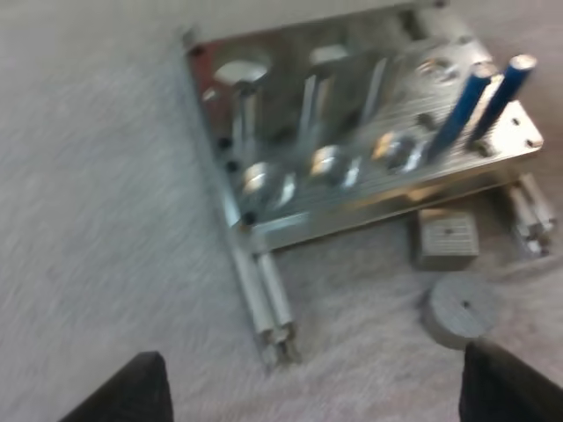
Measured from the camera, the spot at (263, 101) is 404 millimetres away.
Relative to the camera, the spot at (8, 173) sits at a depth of 427 millimetres.
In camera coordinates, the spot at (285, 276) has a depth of 396 millimetres.
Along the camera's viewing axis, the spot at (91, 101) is 465 millimetres out.
